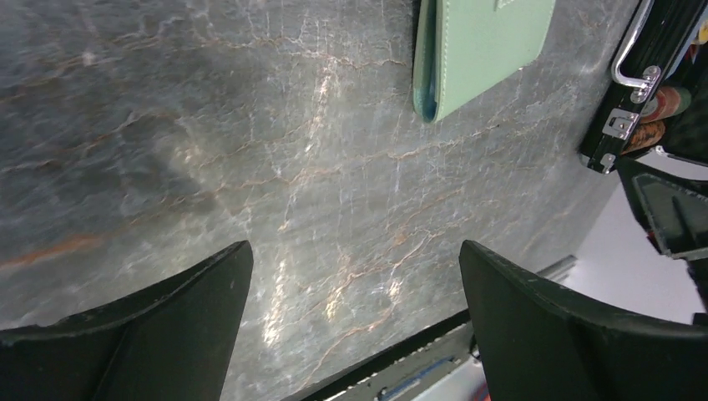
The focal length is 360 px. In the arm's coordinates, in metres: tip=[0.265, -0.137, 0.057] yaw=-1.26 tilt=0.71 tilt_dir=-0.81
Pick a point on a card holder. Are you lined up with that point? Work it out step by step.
Card holder: pixel (480, 39)
Where the gripper would land if it went straight down: (294, 194)
Error right in the image ≈ 0.101 m
Error up in the image ≈ 0.066 m
Image right, in the arm's axes = (cos(yaw), sin(yaw)) = (cos(-1.26), sin(-1.26)) = (0.306, -0.952)
Image up, in the arm's axes = (-sin(yaw), cos(yaw)) = (0.952, 0.306)
Move = error right × image right + error up × image up = 0.101 × (0.306, -0.952) + 0.066 × (0.952, 0.306) = (0.094, -0.076) m
Target = tip + move = (0.265, -0.137) + (0.094, -0.076) = (0.359, -0.213) m
Length of the move = √(0.094² + (-0.076)²) = 0.121 m
Lined up (within 0.02 m)? 0.121 ≥ 0.02, so no
